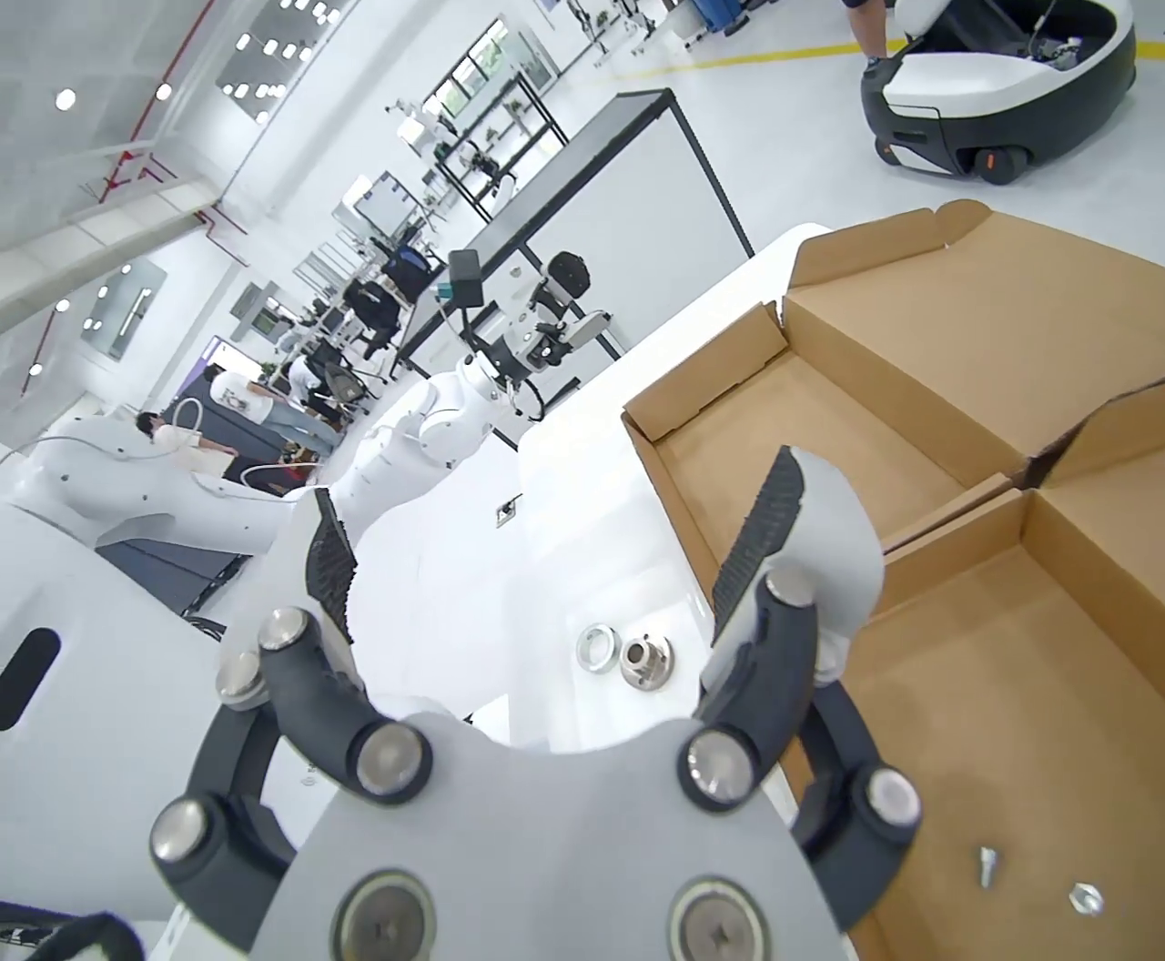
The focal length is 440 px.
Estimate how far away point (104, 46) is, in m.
3.369
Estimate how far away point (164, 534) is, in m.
0.502
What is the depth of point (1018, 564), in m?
0.272
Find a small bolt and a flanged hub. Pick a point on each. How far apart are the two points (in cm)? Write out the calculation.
Small bolt: at (986, 865), depth ≈ 20.3 cm
Flanged hub: at (646, 662), depth ≈ 39.7 cm
Gap in the image plane ≈ 16.1 cm
Depth gap = 39.7 - 20.3 = 19.4 cm
Total distance = sqrt(gap in the image plane^2 + depth gap^2) = sqrt(16.1^2 + 19.4^2) = 25.2 cm
